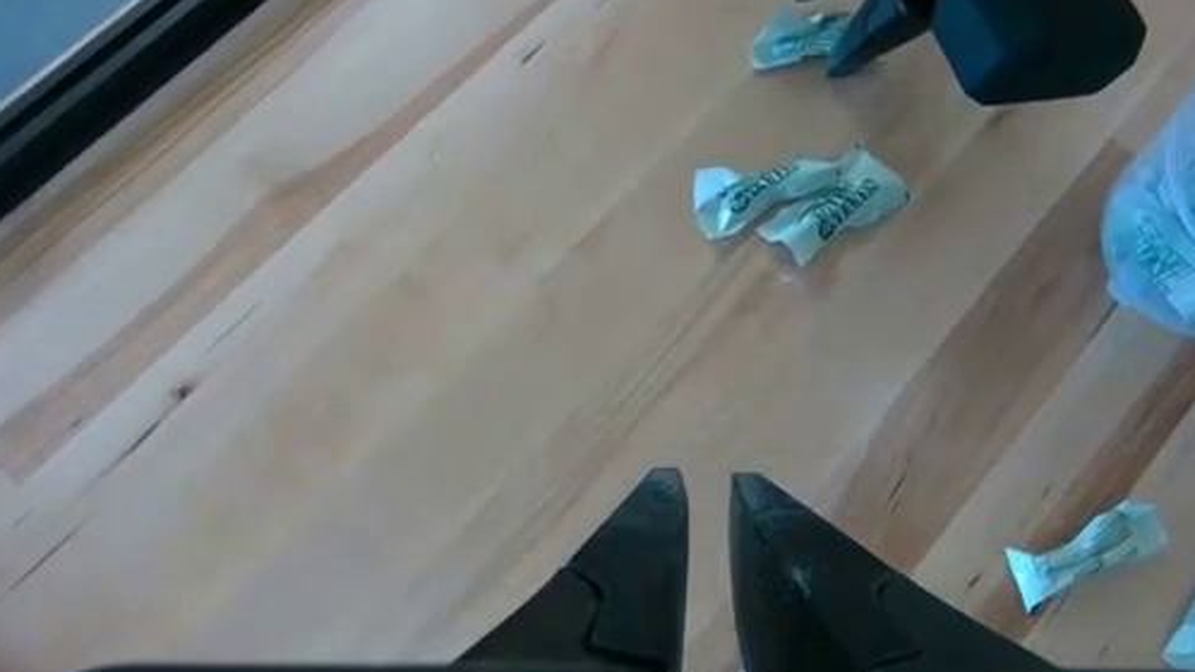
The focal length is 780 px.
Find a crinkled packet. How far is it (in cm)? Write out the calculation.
Position in the image: (1121, 538)
Endpoints: (1015, 582), (1160, 525)
Size in pixels = √((1160 − 1015)² + (582 − 525)²) = 156 px
True size ≈ 5.6 cm
Distance from the camera = focal length × true size / size in pixels = 780 × 5.6 / 156 = 28.0 cm
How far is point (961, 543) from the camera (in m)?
0.284
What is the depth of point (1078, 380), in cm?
30.1
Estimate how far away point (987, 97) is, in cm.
23.7
